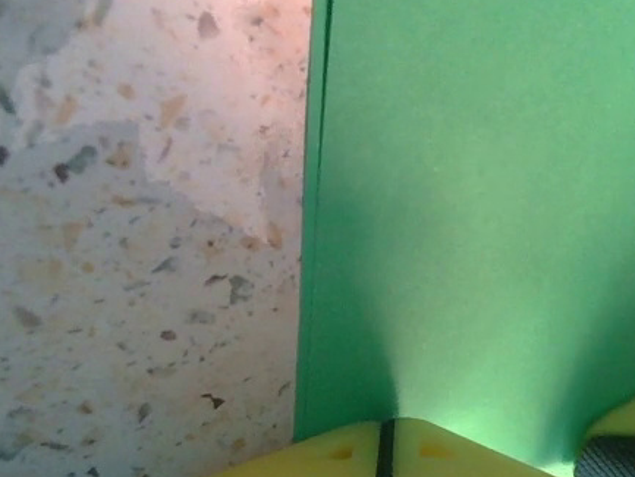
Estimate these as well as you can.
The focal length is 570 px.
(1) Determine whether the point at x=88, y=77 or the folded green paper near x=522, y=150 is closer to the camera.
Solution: The point at x=88, y=77
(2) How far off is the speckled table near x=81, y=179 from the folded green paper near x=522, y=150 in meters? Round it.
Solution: 0.06 m
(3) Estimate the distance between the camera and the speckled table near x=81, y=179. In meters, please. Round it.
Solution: 0.05 m
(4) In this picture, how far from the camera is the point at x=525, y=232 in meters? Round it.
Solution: 0.08 m
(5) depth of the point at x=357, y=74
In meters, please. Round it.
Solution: 0.06 m
